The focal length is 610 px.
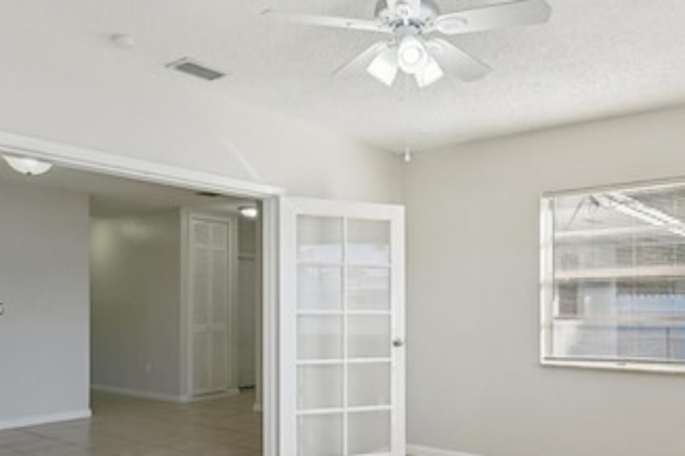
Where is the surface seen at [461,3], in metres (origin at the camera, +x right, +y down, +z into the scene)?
(0.52, -0.94, 2.71)

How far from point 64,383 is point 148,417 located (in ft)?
3.21

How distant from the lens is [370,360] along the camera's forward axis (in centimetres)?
439

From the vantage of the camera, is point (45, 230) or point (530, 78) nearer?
point (530, 78)

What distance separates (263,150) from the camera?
13.9ft

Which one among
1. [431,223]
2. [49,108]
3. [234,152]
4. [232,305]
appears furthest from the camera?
[232,305]

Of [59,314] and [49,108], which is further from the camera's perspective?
[59,314]

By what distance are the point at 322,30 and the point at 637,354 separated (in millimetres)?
2838

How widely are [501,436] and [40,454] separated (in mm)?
3887

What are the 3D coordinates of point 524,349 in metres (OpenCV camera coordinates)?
(1.37, 0.92, 4.38)

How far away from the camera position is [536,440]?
13.9ft

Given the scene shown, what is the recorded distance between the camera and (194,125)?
3842 millimetres

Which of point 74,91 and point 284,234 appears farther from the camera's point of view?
point 284,234

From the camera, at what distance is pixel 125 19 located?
3019 millimetres

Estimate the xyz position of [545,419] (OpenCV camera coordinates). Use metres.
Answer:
(1.48, 1.40, 4.20)

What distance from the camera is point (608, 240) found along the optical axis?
4.11 metres

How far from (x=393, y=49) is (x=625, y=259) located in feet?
7.78

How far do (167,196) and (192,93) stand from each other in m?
3.76

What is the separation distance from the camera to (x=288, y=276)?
13.8 feet

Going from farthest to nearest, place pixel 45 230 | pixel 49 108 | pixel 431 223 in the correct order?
pixel 45 230 > pixel 431 223 > pixel 49 108

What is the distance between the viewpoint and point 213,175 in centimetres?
387

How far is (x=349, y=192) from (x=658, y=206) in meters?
2.24

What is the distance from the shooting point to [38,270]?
701 cm
